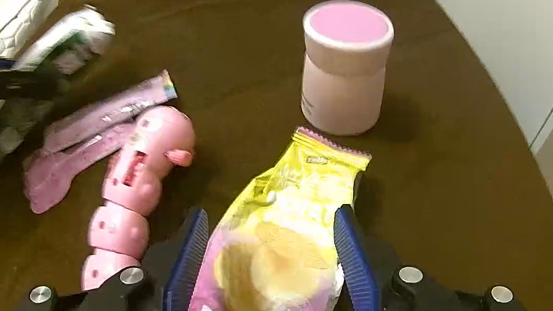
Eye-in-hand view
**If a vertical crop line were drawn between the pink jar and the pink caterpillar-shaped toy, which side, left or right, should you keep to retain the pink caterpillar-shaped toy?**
left

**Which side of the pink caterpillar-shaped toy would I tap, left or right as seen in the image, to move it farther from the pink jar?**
right

